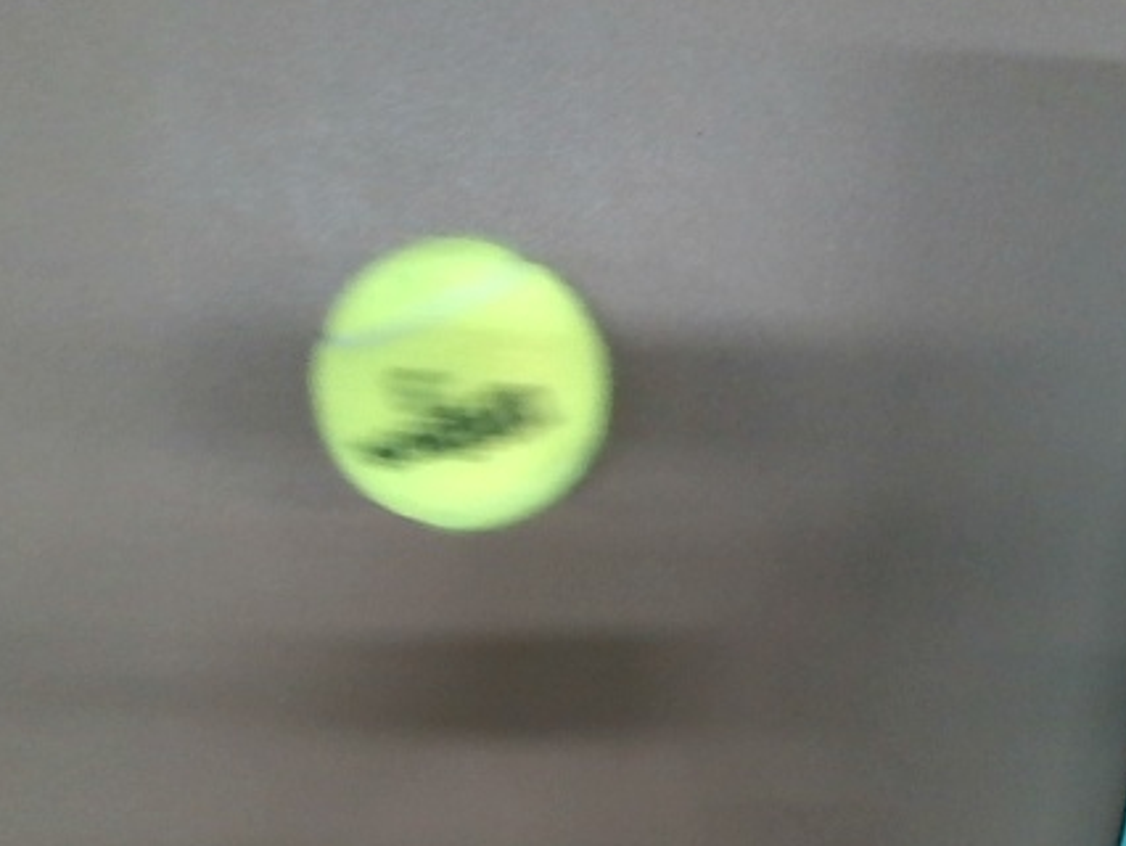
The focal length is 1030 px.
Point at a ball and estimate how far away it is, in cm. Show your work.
Pixel: (461, 384)
Edge pixels: (397, 514), (525, 258)
Span in the image = √((525 - 397)² + (514 - 258)²) = 286 px
True span ≈ 6.0 cm
Distance from the camera = focal length · true span / span in the image = 1030 · 6.0 / 286 = 21.6 cm
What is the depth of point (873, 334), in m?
0.28
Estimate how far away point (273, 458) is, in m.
0.28
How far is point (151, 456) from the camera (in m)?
0.28
